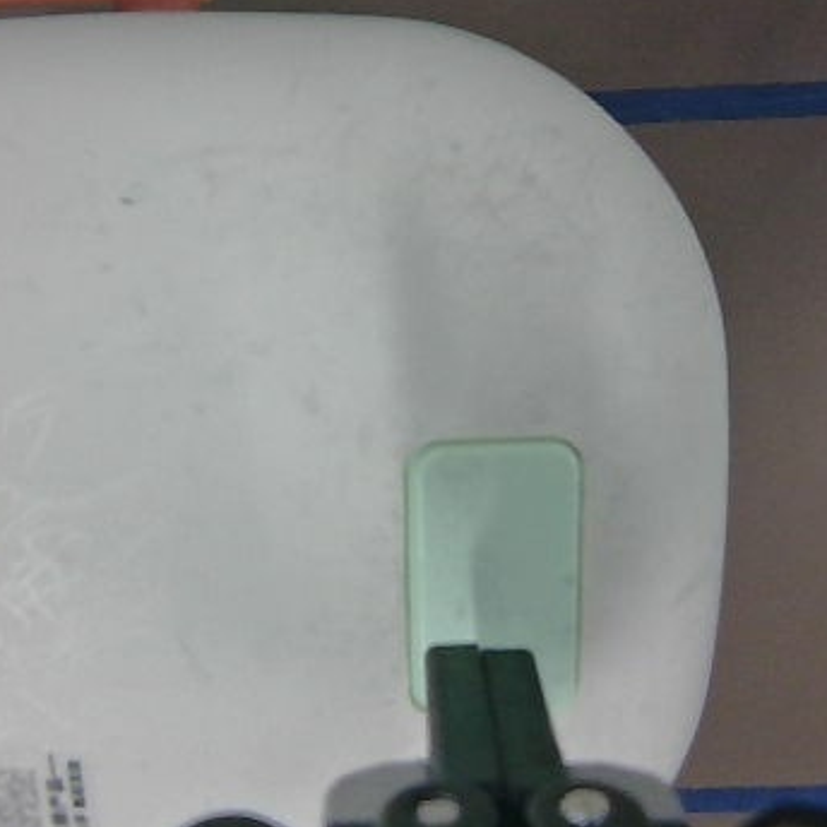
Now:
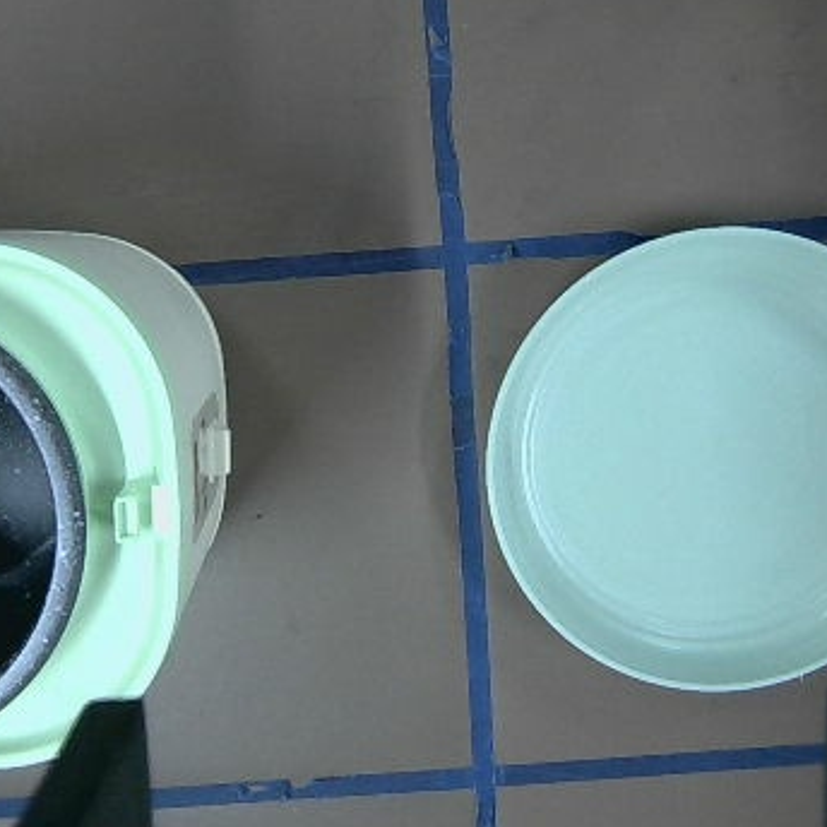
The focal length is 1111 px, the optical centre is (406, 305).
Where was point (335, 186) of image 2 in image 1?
out of view
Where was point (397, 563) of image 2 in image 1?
[785, 524]
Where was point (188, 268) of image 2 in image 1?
hidden
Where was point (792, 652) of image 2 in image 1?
out of view
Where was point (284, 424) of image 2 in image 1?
hidden
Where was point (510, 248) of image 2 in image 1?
out of view
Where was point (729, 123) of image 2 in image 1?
out of view
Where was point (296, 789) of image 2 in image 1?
hidden
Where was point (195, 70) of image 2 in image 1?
out of view
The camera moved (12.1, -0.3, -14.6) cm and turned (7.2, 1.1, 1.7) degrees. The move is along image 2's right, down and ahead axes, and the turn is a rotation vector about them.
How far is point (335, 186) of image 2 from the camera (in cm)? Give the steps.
In image 1: out of view, so can't triangulate
Depth ~ 47.5 cm
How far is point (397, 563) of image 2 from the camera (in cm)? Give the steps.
In image 1: (785, 524)
Lens distortion: small
Corrected for the turn = (785, 524) rotated by (-7.2, -1.1, -1.7) degrees = (782, 660)
Parallax in x = 782 - 397 = 385 px
Pixels from centre = 782 - 406 = 376 px
Depth = (focal length * move right - pixels from centre * move ahead) / parallax = (1111 * 12.1 - 376 * (-14.6)) / 385 = (13443.1 - (-5489.6)) / 385 = 18932.7 / 385 = 49.2 cm
